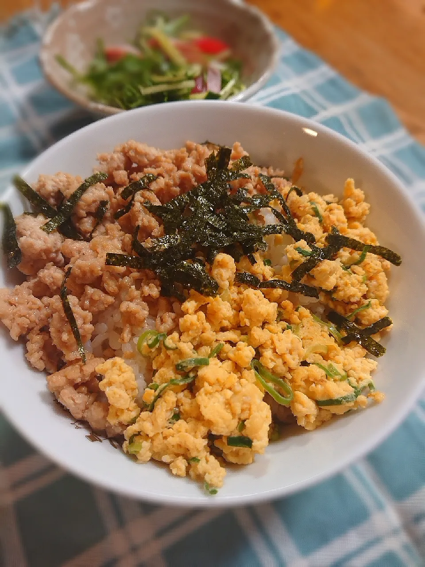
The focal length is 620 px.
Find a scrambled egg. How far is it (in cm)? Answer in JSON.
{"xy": [246, 338], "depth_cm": 22.7}
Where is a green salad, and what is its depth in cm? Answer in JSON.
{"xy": [161, 67], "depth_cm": 37.2}
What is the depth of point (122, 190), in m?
0.24
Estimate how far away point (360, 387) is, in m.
0.22
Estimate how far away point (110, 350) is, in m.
0.24
